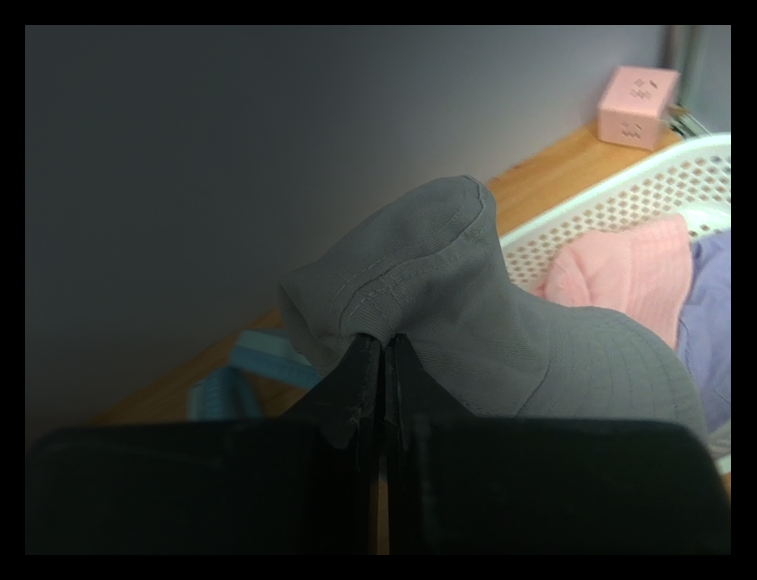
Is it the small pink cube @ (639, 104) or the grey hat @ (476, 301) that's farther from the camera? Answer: small pink cube
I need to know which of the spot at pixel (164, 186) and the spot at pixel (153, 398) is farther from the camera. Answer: spot at pixel (153, 398)
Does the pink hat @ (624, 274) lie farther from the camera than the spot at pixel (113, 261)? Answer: No.
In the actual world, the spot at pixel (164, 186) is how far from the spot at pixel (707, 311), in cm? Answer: 48.1
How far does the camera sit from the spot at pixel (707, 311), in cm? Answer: 38.1
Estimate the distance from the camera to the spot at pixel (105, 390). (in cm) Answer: 65.5
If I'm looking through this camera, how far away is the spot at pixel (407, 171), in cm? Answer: 52.1
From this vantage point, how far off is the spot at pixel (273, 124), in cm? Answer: 41.9
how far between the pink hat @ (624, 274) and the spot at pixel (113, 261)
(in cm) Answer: 49.0
